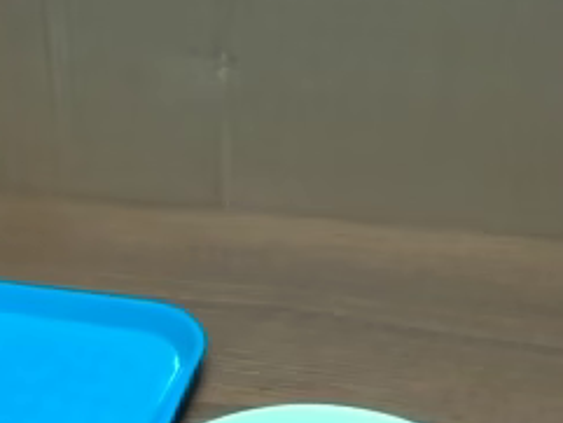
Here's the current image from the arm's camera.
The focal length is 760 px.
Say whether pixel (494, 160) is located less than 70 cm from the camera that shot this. yes
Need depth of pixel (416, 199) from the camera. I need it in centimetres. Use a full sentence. Looking through the camera, pixel (416, 199) is about 61.8 cm away.
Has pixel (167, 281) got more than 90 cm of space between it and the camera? no
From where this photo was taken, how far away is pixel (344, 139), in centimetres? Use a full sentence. Along the camera's viewing axis, pixel (344, 139) is 61.0 cm out.
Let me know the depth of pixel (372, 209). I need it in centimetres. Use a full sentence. The camera sees pixel (372, 209) at a depth of 62.7 cm.
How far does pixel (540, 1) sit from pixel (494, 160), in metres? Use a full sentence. In the real scene, pixel (494, 160) and pixel (540, 1) are separated by 0.120 m, point to point.
